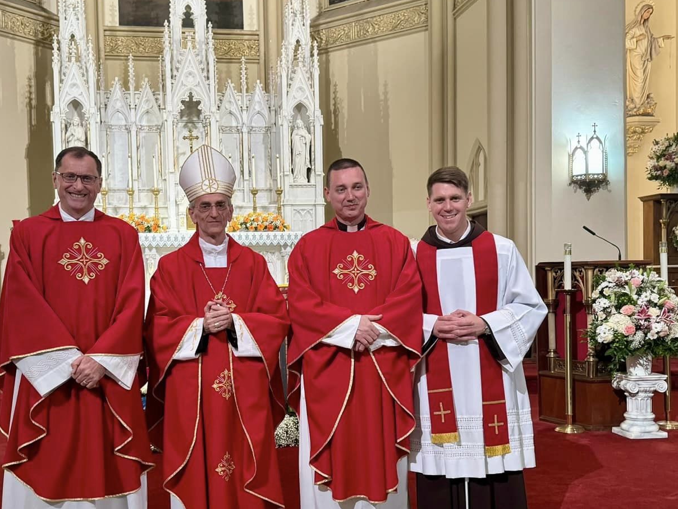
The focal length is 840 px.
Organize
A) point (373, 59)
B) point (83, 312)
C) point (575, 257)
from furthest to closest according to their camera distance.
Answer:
point (373, 59)
point (575, 257)
point (83, 312)

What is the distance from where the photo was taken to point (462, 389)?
368 centimetres

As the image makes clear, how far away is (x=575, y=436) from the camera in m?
6.57

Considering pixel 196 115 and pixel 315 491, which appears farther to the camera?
pixel 196 115

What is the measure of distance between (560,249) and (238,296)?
22.3 ft

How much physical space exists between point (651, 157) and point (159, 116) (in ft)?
23.6

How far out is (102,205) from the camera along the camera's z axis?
41.3 ft

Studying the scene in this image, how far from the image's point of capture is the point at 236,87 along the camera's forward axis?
15.3 metres

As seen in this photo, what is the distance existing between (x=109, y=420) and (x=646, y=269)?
5023mm

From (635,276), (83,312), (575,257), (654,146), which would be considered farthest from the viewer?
(654,146)

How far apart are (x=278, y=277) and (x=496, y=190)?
3.32 m

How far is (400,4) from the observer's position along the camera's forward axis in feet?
47.3

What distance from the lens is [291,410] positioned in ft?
20.3

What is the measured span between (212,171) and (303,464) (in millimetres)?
1314

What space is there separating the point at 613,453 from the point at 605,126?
16.2ft

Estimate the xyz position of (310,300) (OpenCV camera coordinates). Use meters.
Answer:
(-0.13, 0.20, 3.61)

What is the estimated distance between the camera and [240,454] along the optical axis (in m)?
3.45

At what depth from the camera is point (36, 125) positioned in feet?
45.2

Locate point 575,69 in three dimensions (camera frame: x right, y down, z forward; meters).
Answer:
(2.67, -2.09, 9.85)

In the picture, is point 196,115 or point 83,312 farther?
point 196,115

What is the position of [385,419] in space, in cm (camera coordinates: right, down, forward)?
(20, 70, 353)

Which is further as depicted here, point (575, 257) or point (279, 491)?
point (575, 257)

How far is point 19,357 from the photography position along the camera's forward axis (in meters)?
3.16
